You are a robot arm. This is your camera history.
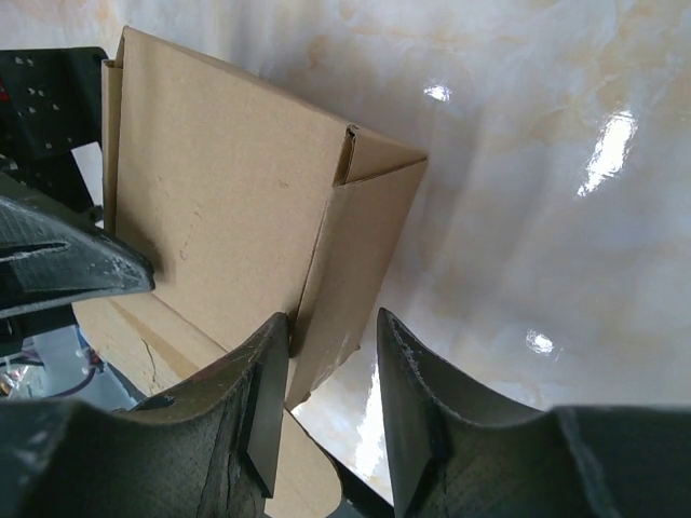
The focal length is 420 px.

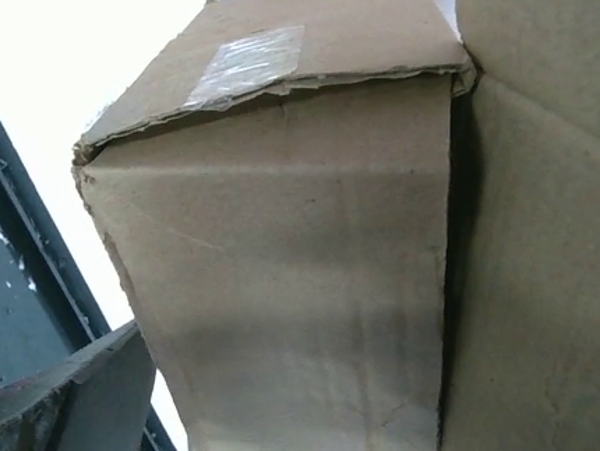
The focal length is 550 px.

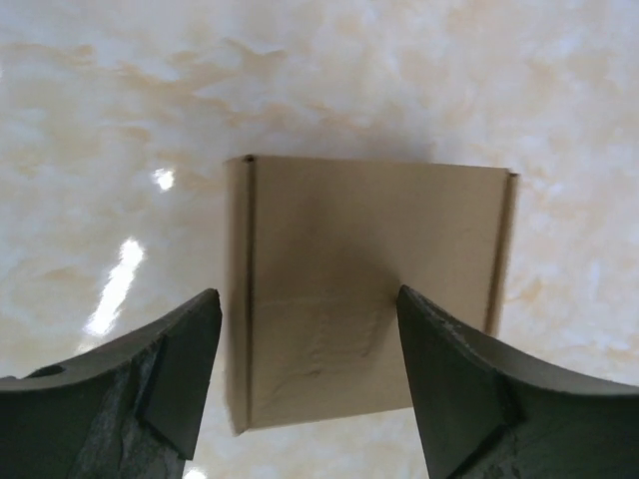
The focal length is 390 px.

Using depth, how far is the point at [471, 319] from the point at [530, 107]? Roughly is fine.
14 cm
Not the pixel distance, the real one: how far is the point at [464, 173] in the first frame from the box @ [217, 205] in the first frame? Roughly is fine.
9 cm
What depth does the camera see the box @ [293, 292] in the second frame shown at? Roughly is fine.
9 cm
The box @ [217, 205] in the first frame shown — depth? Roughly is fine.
15 cm
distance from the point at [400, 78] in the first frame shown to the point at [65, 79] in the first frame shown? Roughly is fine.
19 cm
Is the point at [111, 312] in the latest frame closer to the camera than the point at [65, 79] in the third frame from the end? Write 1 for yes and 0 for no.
1
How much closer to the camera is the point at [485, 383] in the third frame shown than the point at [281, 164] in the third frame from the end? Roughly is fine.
6 cm
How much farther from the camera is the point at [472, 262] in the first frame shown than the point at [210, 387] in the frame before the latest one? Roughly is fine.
5 cm
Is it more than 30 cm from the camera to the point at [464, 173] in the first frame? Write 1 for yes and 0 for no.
0
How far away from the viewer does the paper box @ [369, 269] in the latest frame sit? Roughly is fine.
15 cm
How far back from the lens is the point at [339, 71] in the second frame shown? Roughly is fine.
9 cm
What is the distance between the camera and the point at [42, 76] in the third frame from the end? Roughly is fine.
22 cm
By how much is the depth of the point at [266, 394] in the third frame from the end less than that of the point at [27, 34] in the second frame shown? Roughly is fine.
8 cm
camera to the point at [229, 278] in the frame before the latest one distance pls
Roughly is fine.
9 cm
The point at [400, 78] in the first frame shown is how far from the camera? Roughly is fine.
16 cm
